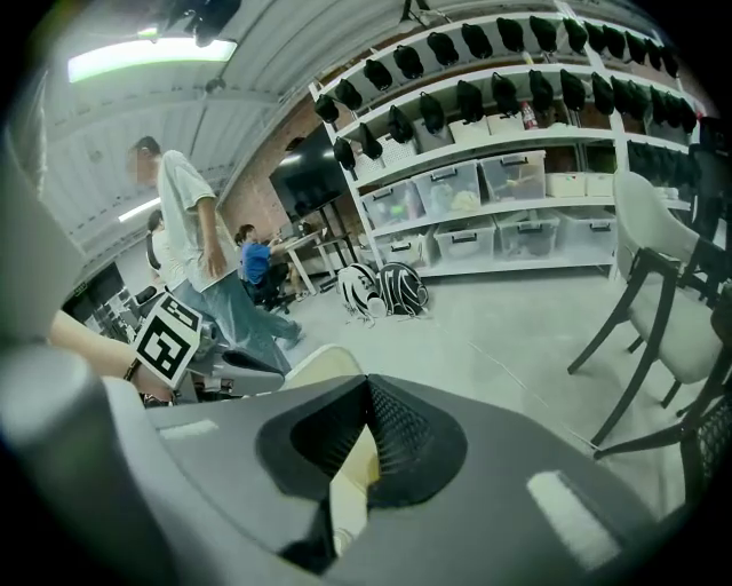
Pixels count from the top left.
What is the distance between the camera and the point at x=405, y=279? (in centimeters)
Estimated at 111.3 cm.

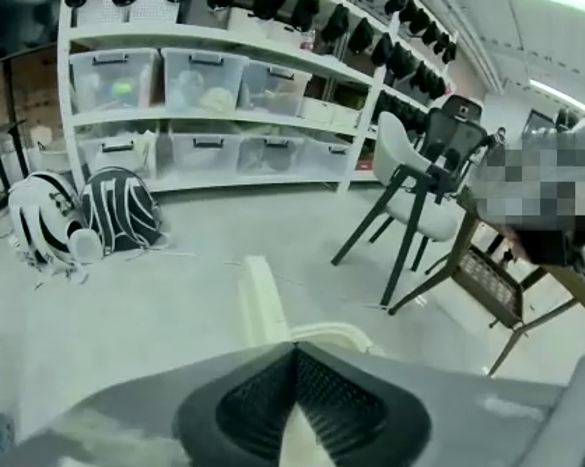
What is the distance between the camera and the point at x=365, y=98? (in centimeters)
Estimated at 156.9 cm.

